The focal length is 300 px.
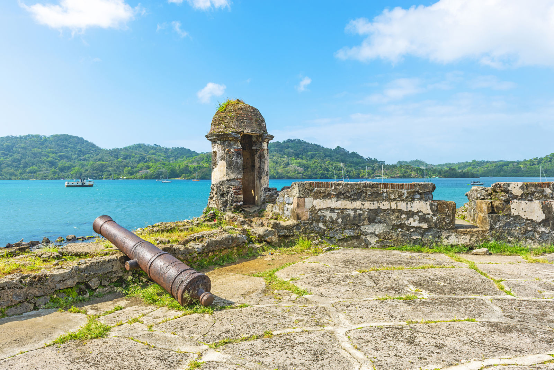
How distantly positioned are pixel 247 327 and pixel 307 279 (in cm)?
153

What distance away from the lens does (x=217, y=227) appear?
785cm

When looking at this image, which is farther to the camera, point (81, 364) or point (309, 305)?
point (309, 305)

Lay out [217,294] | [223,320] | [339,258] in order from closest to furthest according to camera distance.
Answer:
[223,320] < [217,294] < [339,258]

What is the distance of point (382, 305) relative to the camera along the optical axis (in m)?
3.22

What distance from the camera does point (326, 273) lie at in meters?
4.38

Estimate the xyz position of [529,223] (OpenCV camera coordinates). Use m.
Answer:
(4.75, 0.72, 5.72)

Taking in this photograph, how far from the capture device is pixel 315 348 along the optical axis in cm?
241

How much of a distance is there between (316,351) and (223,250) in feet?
11.1

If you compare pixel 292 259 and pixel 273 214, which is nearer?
pixel 292 259

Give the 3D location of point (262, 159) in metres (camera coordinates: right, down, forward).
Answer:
(-0.49, -0.87, 10.45)

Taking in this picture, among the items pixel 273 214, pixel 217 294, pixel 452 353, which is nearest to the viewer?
pixel 452 353

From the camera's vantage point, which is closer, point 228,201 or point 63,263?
point 63,263

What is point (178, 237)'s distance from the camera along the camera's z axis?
18.1 feet

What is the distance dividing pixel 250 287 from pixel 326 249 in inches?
91.2

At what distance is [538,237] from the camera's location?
5.72 m

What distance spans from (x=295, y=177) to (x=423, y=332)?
68.7 metres

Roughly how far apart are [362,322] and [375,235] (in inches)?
133

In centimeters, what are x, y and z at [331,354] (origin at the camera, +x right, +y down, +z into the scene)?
(42, 129, 231)

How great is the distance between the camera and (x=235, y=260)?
18.0 ft

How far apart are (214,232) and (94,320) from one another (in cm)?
275

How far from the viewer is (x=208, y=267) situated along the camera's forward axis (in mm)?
5055

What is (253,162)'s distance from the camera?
11625mm
